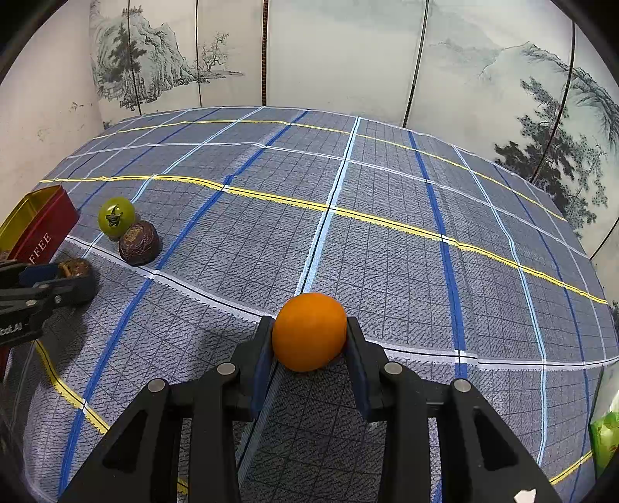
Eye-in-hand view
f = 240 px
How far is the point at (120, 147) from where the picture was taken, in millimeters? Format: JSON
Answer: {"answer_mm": 318}
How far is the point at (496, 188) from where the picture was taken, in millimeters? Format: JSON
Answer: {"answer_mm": 283}
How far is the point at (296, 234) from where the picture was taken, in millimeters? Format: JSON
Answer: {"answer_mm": 176}
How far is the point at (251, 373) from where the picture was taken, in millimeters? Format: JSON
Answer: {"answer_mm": 75}
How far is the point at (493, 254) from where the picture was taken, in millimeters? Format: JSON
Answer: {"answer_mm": 179}
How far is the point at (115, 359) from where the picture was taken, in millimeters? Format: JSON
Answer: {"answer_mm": 101}
